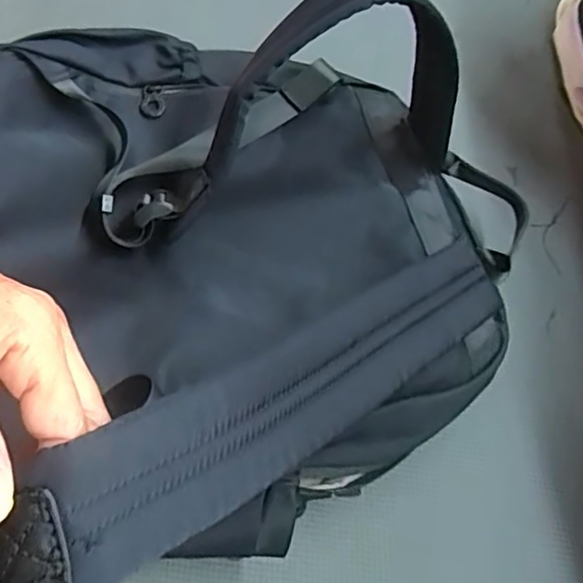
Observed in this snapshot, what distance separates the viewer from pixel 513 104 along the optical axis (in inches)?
22.58

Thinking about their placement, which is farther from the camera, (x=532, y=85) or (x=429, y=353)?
(x=532, y=85)

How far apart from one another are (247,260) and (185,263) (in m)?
0.040

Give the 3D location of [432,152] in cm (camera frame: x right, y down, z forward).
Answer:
(9.8, -10.3, 44.2)

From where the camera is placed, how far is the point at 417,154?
0.461 m

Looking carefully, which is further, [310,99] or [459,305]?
[310,99]

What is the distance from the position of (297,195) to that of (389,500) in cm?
20.5

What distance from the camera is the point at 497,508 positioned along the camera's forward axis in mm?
448

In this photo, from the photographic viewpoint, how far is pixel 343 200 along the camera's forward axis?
0.431 m

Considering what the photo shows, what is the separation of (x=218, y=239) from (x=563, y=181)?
33.3cm

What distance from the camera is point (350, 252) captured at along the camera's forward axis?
0.409 metres

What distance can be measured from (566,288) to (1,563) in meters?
0.470

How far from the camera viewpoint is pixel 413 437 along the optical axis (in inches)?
15.39

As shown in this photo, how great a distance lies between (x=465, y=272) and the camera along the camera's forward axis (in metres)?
0.408

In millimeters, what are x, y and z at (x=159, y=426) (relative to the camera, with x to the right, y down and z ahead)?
(-45, 43, 203)

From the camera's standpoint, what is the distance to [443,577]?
42.9 cm

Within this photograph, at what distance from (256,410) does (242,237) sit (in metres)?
0.187

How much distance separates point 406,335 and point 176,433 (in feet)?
0.503

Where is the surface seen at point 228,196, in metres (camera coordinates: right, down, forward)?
(-0.046, -0.070, 0.422)

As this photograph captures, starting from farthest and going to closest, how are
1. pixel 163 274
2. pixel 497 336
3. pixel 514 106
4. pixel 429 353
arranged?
1. pixel 514 106
2. pixel 497 336
3. pixel 163 274
4. pixel 429 353

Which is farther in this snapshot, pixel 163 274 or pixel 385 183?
pixel 385 183

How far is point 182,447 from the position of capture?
20.8 cm

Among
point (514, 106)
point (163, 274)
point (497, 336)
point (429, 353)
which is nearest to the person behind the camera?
point (429, 353)
